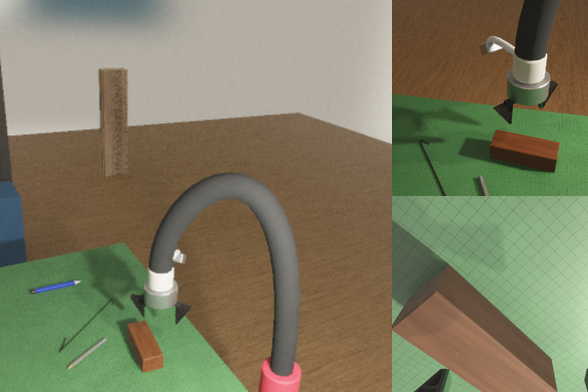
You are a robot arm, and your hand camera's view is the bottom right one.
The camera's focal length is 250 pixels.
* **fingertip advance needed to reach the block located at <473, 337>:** 4 cm
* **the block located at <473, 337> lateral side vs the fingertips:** Left
